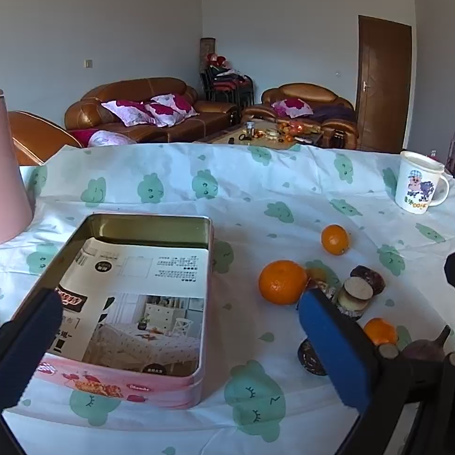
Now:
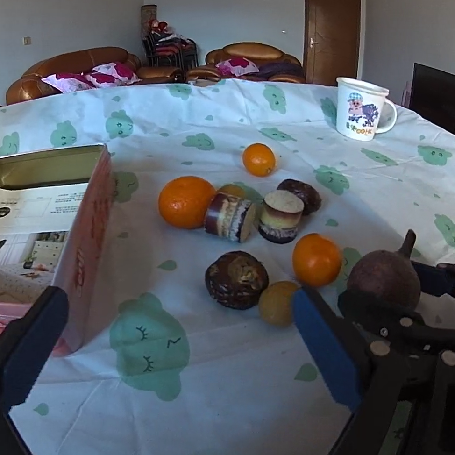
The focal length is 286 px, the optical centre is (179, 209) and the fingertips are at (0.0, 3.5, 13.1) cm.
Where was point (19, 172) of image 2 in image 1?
[118, 227]
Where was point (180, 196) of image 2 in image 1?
[281, 280]
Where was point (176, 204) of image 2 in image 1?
[277, 286]
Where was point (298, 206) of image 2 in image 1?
[369, 293]
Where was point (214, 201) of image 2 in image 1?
[307, 286]
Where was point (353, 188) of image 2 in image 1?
[408, 268]
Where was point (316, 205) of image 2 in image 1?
[381, 290]
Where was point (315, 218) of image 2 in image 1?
[378, 299]
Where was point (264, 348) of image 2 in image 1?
[336, 405]
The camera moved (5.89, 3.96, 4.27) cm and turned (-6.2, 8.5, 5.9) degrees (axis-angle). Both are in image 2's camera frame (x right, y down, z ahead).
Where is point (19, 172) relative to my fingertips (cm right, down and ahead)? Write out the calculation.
Same point in image 1: (118, 227)
Lens distortion: too large to triangulate
Depth ≈ 28.5 cm
Right of the camera ≈ -18.1 cm
Down from the camera ≈ -4.2 cm
From the fingertips = (right, down, depth) - fingertips = (-18.1, -4.2, 28.5) - (0.0, 3.5, 13.1) = (-18.1, -7.7, 15.4) cm
Would the fingertips close on that exact spot? no
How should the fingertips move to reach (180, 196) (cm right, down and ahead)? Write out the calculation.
Same point in image 1: (281, 280)
Lens distortion: too large to triangulate
Depth ≈ 21.8 cm
Right of the camera = (x - centre x) · depth / focal length = (180 - 179) · 21.8 / 286 = 0.1 cm
Down from the camera = (y - centre y) · depth / focal length = (196 - 209) · 21.8 / 286 = -1.0 cm
From the fingertips = (right, down, depth) - fingertips = (0.1, -1.0, 21.8) - (0.0, 3.5, 13.1) = (0.1, -4.5, 8.7) cm
Would the fingertips close on that exact spot? no
